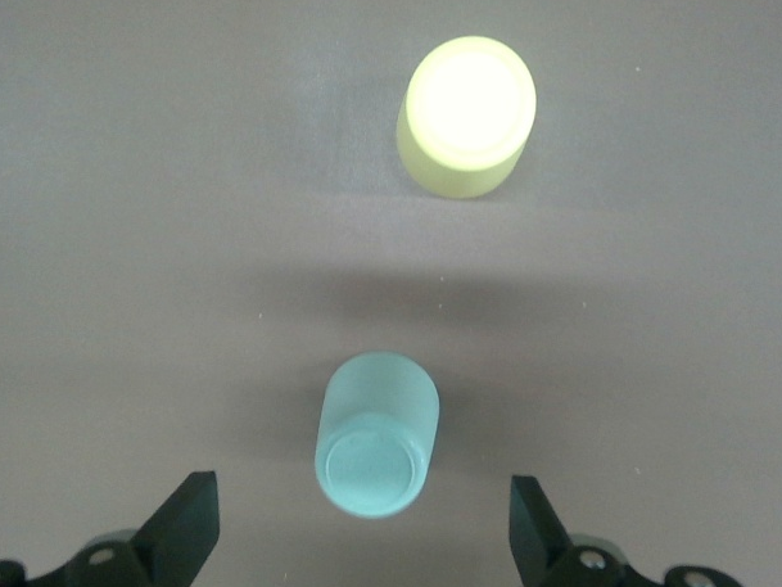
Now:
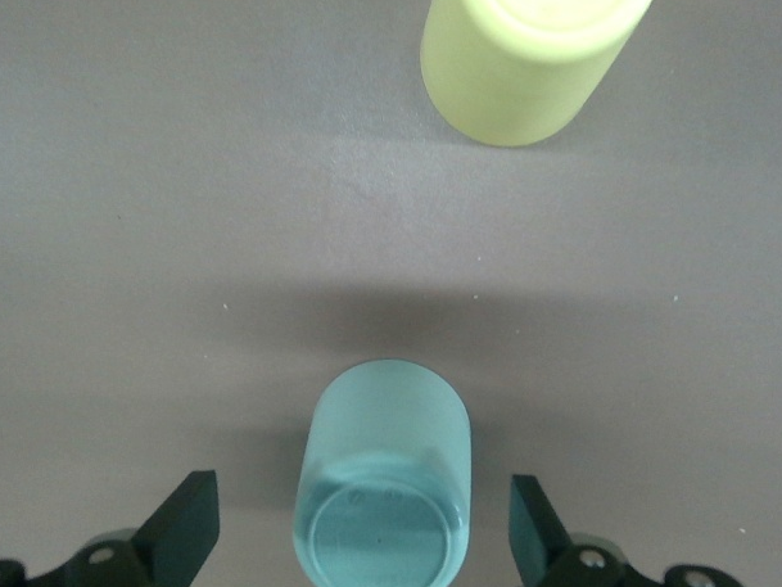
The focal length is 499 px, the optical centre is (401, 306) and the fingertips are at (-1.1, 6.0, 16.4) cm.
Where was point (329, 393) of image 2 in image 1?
[338, 374]
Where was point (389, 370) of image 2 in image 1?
[383, 360]
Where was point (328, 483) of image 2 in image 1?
[336, 432]
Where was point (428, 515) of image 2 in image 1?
[400, 453]
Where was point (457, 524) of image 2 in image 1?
[419, 459]
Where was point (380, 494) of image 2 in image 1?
[370, 439]
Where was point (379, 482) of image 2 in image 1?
[369, 431]
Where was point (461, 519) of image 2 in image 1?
[422, 456]
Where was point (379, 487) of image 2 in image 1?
[369, 435]
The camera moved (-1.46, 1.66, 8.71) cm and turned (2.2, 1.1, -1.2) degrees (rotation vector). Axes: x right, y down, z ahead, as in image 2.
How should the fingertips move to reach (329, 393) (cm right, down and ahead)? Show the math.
Same point in image 1: (338, 374)
Lens distortion: small
Corrected for the turn = (338, 374) rotated by (-2.2, -1.1, 1.2) degrees = (326, 392)
Shift in x = 326 - 329 = -3 px, too small to triangulate
Depth ≈ 21.9 cm
Right of the camera = (x - centre x) × depth / focal length = (329 - 401) × 21.9 / 499 = -3.2 cm
Down from the camera = (y - centre y) × depth / focal length = (393 - 306) × 21.9 / 499 = 3.8 cm
From the fingertips = (right, down, depth) - fingertips = (-3.2, 3.8, 21.9) - (-1.1, 6.0, 16.4) = (-2.1, -2.2, 5.5) cm
Between the fingers? no
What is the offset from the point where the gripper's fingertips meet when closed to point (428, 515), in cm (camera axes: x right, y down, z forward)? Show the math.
Same point in image 1: (400, 453)
Lens distortion: small
Corrected for the turn = (400, 453) rotated by (-2.2, -1.1, 1.2) degrees = (387, 474)
Shift in x = 387 - 428 = -41 px
Pixels from centre = 387 - 401 = -14 px
Depth = (focal length × move right - pixels from centre × move ahead) / shift = (499 × (-1.46) - (-14) × 8.71) / (-41) = (-728.54 - (-121.94)) / (-41) = -606.6 / (-41) = 14.8 cm
Right of the camera = (x - centre x) × depth / focal length = (428 - 401) × 14.8 / 499 = 0.8 cm
Down from the camera = (y - centre y) × depth / focal length = (515 - 306) × 14.8 / 499 = 6.2 cm
From the fingertips = (right, down, depth) - fingertips = (0.8, 6.2, 14.8) - (-1.1, 6.0, 16.4) = (1.9, 0.2, -1.6) cm
Between the fingers? yes
